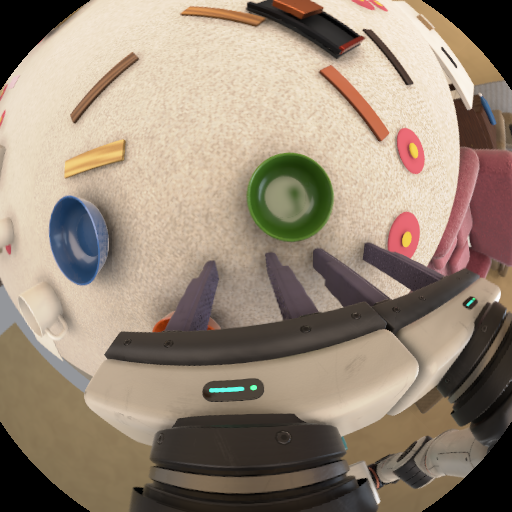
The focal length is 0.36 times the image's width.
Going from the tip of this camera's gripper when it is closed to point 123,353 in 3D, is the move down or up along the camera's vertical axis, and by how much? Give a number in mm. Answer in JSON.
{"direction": "down", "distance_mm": 32}

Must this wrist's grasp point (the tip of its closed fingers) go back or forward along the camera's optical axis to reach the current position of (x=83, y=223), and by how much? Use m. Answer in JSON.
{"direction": "back", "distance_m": 0.043}

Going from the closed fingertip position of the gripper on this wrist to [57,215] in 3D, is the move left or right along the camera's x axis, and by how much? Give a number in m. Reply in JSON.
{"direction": "left", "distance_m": 0.236}

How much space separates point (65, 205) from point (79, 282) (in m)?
0.10

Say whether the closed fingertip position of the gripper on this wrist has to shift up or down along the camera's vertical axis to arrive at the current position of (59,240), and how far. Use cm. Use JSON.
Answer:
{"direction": "up", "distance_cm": 3.3}

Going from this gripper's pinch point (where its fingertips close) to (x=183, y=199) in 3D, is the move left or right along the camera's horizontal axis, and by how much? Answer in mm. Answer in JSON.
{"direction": "left", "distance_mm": 61}

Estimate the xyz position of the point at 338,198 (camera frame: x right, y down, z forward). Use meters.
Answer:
(0.096, -0.067, 0.191)

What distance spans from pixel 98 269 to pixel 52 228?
10.5 centimetres

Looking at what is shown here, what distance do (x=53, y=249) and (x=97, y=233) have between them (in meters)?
0.11

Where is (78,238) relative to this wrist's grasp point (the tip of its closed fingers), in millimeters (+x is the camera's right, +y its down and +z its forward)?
(-230, -36, -38)

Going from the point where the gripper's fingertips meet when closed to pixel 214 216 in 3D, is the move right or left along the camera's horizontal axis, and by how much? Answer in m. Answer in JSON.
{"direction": "left", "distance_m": 0.027}

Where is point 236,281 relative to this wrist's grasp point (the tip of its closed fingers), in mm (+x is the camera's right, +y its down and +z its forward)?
(-6, 18, 6)

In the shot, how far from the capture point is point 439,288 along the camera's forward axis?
0.242 ft

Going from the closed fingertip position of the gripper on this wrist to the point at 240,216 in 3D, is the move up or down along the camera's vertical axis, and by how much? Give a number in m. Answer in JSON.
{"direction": "up", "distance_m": 0.053}

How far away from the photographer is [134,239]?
0.19 meters

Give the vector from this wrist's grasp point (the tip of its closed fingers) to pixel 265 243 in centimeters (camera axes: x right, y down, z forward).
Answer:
(2.7, -2.5, -0.6)

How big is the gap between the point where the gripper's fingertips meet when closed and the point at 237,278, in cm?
1.6

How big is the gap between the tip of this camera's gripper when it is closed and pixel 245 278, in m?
0.02

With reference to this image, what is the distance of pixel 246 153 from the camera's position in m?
0.17

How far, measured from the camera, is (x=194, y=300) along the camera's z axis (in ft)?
0.40
